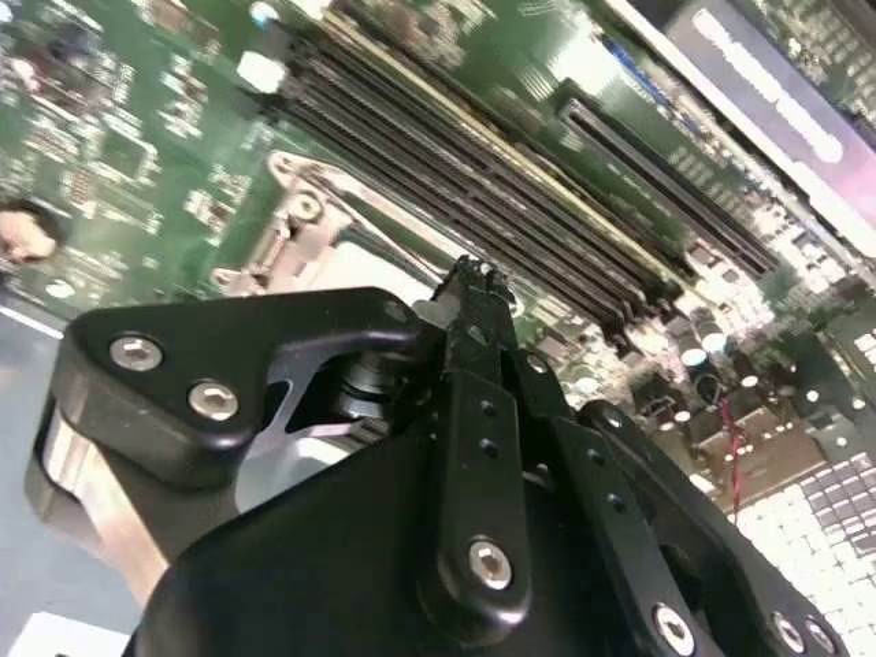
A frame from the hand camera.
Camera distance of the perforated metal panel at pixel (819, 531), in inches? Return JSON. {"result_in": 7.3}
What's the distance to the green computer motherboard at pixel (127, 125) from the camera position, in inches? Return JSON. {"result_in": 6.7}
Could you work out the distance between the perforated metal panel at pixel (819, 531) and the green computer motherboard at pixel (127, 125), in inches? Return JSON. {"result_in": 10.5}
